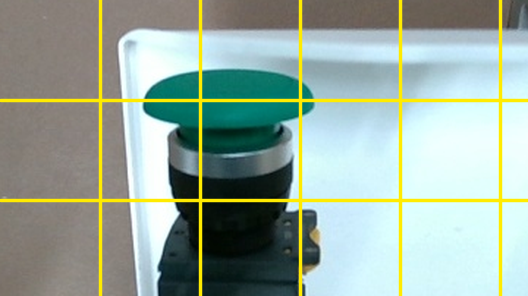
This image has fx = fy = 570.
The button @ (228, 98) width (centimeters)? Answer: 3.6 centimetres
